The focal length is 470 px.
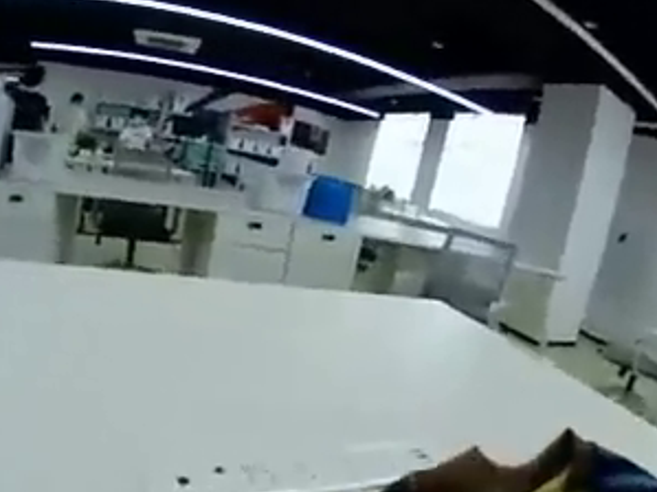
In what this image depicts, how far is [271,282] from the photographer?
2.32 meters

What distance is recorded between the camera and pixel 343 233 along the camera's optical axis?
2448 mm

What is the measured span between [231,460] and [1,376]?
256mm

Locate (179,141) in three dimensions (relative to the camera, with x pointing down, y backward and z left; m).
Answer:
(-1.310, -5.383, 1.807)

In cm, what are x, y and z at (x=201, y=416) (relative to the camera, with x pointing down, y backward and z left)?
(15.6, -40.4, 12.2)

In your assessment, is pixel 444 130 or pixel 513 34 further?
pixel 444 130

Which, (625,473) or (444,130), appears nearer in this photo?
(625,473)

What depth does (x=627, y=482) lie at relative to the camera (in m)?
0.19

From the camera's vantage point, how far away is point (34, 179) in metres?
1.76

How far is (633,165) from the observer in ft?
14.38

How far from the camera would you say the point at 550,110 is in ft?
13.96

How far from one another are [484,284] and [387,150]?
3.67 meters

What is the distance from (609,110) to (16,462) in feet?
16.00

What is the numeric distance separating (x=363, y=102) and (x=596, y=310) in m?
4.00

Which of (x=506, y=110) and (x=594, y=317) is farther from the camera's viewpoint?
(x=506, y=110)

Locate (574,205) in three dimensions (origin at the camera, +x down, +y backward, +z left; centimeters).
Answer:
(-44.5, -385.9, -224.3)

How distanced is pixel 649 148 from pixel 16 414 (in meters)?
5.63

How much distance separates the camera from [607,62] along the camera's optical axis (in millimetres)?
3359

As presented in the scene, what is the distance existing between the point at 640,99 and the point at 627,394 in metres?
3.00

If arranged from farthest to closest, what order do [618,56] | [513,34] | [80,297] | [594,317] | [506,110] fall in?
[506,110] > [594,317] > [513,34] > [618,56] > [80,297]

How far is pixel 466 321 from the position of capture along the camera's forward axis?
996 mm

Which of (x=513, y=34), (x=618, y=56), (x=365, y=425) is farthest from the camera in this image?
(x=513, y=34)

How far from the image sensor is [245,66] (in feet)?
19.30
